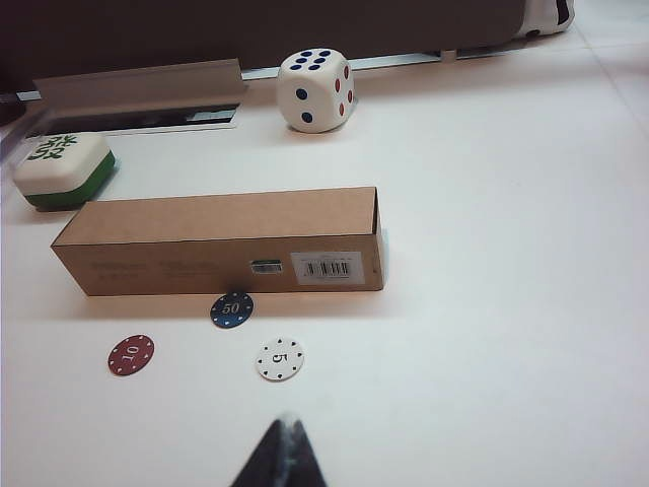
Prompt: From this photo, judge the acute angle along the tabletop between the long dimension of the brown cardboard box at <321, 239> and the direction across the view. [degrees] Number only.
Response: 7

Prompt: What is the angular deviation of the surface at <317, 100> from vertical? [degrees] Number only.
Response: 0

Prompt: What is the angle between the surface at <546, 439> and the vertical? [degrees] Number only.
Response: 90

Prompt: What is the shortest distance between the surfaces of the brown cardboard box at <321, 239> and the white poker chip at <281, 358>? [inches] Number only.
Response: 1.9

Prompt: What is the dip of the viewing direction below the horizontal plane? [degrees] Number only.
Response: 43

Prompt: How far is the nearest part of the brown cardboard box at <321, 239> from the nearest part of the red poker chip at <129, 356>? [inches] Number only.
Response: 1.8

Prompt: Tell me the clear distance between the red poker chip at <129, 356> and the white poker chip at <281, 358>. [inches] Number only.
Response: 3.7

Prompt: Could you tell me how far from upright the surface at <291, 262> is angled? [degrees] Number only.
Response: 3

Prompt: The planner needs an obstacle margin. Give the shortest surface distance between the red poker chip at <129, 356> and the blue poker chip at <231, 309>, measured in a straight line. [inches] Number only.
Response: 2.0

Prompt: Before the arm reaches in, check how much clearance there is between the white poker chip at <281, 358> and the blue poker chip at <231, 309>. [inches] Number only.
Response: 1.5

